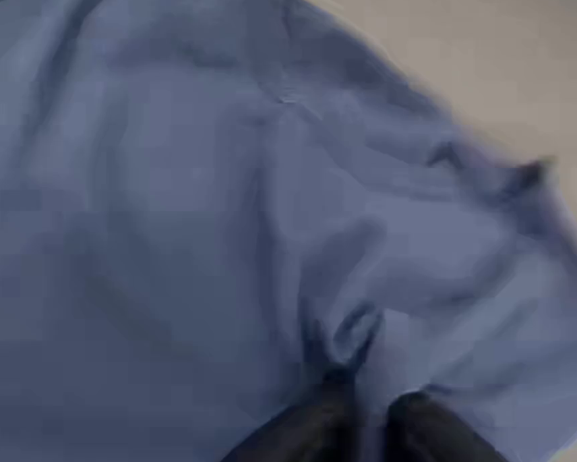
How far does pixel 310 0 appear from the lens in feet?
0.663

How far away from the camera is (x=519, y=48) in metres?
0.266

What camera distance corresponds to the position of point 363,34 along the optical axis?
20.3cm

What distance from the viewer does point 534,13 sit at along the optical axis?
0.330 metres

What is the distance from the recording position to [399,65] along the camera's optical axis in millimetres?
195

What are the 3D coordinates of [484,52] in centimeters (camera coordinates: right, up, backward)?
(14.1, 13.3, -23.7)

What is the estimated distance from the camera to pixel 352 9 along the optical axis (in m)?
0.210

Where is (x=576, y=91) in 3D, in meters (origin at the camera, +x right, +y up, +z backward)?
(0.266, 0.133, -0.273)

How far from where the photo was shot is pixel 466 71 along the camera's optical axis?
21.6 cm

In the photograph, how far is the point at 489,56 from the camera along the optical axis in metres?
0.237

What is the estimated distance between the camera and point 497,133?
19.7cm
